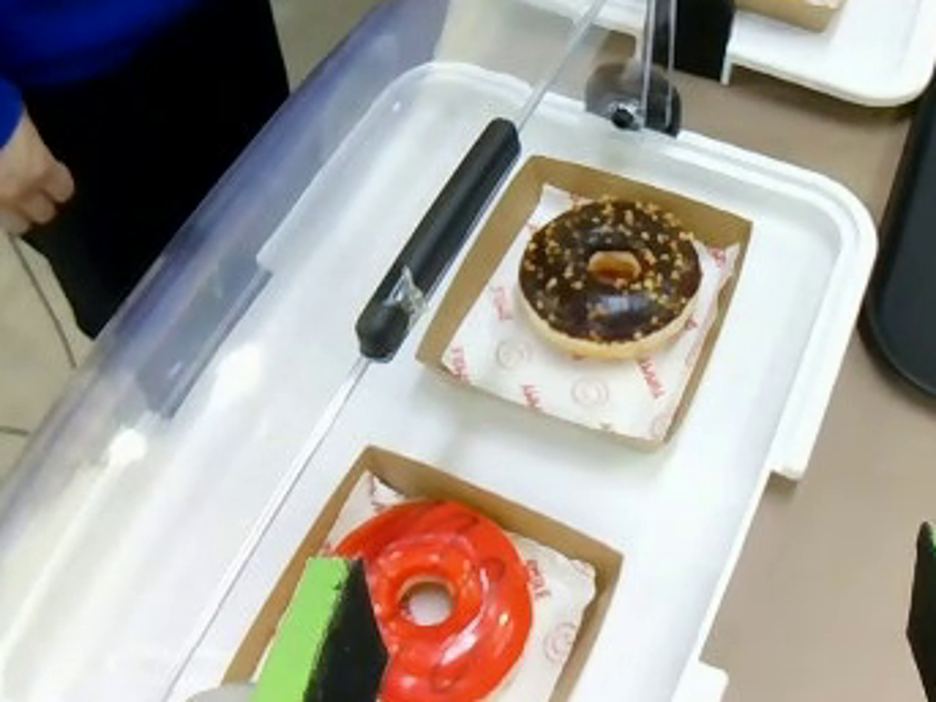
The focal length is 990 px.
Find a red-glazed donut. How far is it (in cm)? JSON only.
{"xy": [418, 542], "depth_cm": 41.1}
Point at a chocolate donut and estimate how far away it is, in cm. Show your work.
Position in the image: (612, 269)
Edge pixels: (519, 278), (699, 278)
Apparent span = 699 - 519 = 180 px
True span ≈ 9.2 cm
Depth = focal length * true span / apparent span = 990 * 9.2 / 180 = 50.6 cm
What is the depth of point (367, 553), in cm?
40.8
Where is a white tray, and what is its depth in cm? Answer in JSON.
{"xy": [85, 662], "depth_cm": 40.8}
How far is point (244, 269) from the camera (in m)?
0.500
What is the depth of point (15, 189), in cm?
65.9
